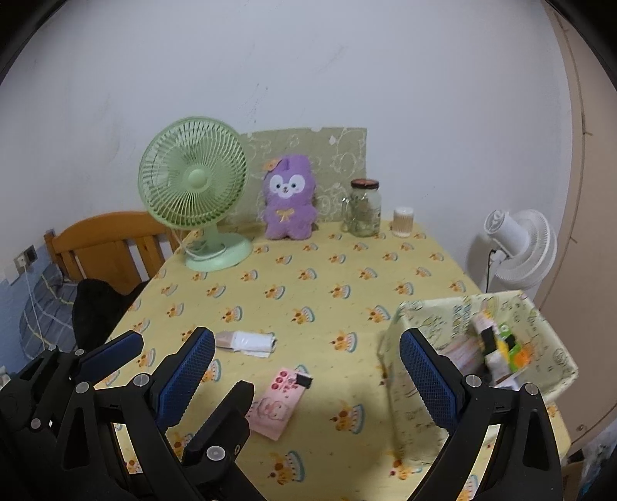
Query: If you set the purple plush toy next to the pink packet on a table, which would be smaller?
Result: pink packet
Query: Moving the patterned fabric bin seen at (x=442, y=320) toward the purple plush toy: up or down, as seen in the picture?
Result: up
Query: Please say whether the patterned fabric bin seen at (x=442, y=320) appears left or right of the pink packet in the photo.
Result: right
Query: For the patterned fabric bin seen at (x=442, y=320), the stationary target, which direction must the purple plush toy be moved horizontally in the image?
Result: right
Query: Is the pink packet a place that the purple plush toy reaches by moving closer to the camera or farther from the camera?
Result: closer
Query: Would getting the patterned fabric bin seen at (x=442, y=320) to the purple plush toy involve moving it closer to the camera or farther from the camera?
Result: farther
